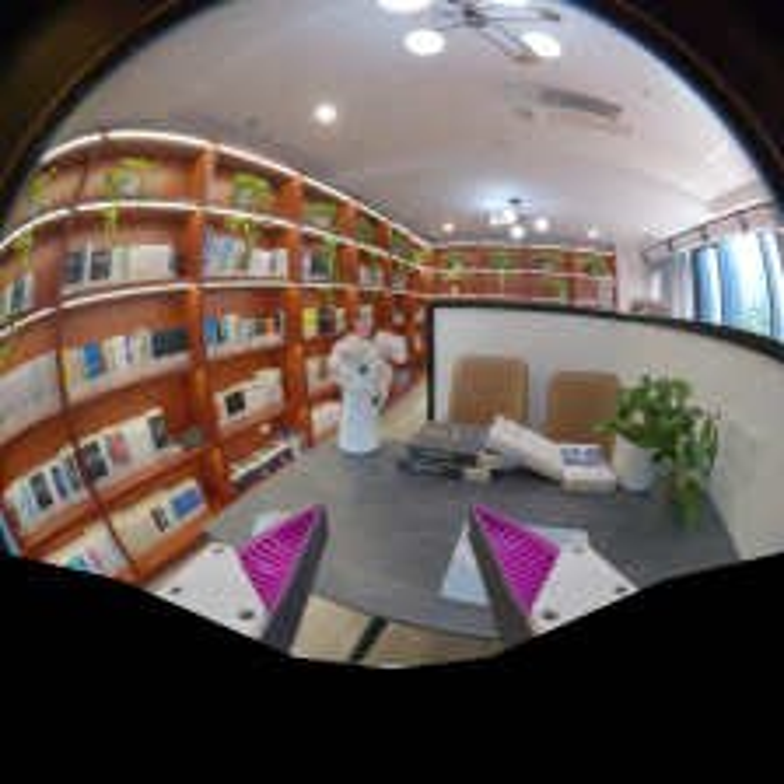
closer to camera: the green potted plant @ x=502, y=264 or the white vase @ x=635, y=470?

the white vase

